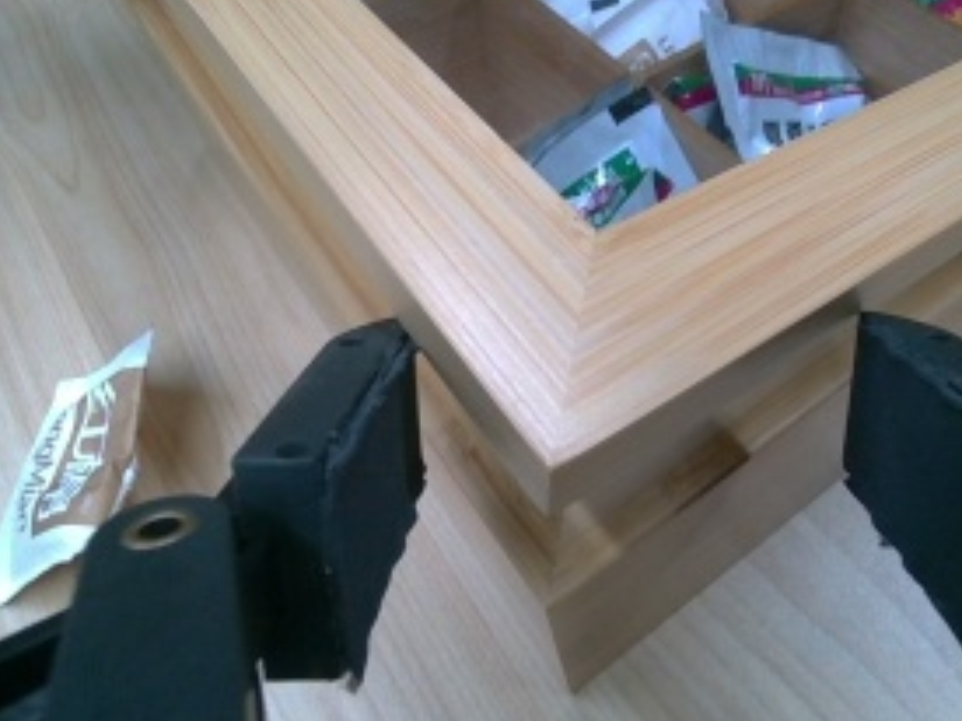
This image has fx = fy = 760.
Operator: Toward the wooden box seen at 634,344: does the tea bag packet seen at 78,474 go closer to the camera or farther from the camera?
Robot: Closer.
Operator: From the camera's view, to reach the tea bag packet, which way must the wooden box seen at 634,344 travel horizontally?
Robot: Left.
Operator: If the robot picked up the tea bag packet, which way would it have to carry it in the image to reach the wooden box seen at 634,344, down or up?
Robot: Up.
